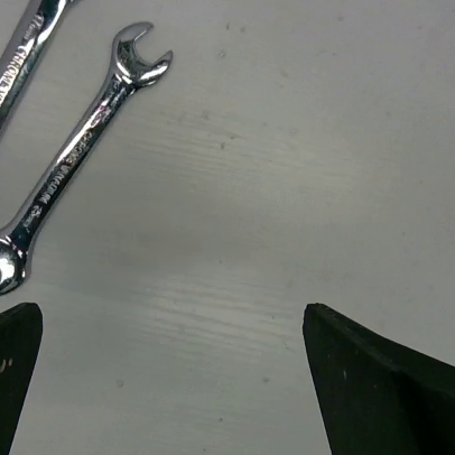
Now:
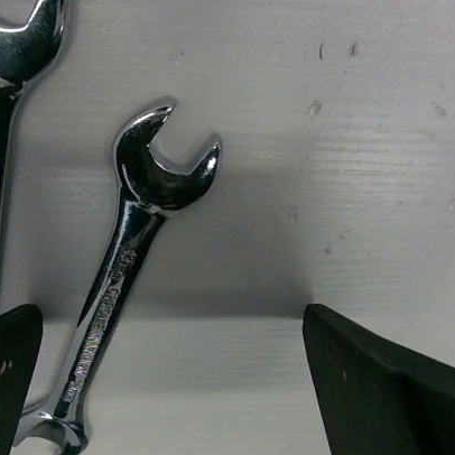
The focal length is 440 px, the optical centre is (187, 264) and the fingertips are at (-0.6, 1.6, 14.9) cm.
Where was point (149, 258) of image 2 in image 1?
[117, 116]
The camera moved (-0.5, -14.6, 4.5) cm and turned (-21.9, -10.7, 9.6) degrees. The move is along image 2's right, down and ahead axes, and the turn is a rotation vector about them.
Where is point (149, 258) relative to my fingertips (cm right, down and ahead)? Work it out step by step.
In image 1: (117, 116)
Lens distortion: small
Corrected for the turn = (117, 116) rotated by (21.9, 10.7, -9.6) degrees = (149, -94)
Parallax in y = -94 - 258 = -352 px
Pixels from centre = -94 - 264 = -358 px
Depth = (focal length · move down - pixels from centre · move ahead) / parallax = (440 · (-14.6) - (-358) · 4.5) / (-352) = (-6424 - (-1611)) / (-352) = -4813 / (-352) = 13.7 cm
Right of the camera = (x - centre x) · depth / focal length = (149 - 187) · 13.7 / 440 = -1.2 cm
Down from the camera = (y - centre y) · depth / focal length = (258 - 264) · 13.7 / 440 = -0.2 cm
Offset = (right, down, depth) - fingertips = (-1.2, -0.2, 13.7) - (-0.6, 1.6, 14.9) = (-0.6, -1.8, -1.2) cm
Between the fingers? no
